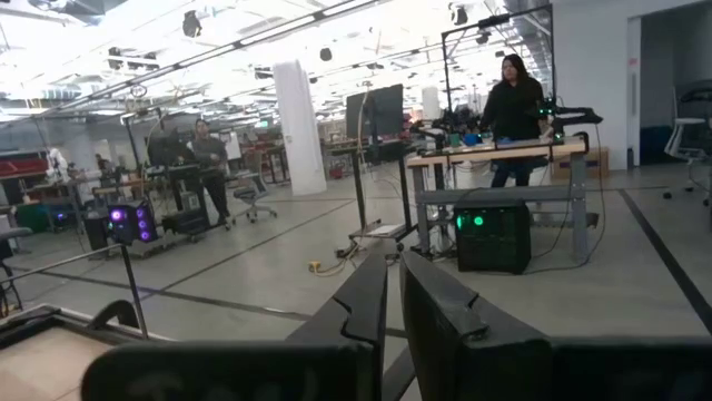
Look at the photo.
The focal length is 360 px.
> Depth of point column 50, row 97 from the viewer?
Approximately 4.45 m.
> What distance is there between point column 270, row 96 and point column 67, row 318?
Approximately 4.91 m.
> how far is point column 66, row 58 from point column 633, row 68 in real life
Approximately 6.84 m.
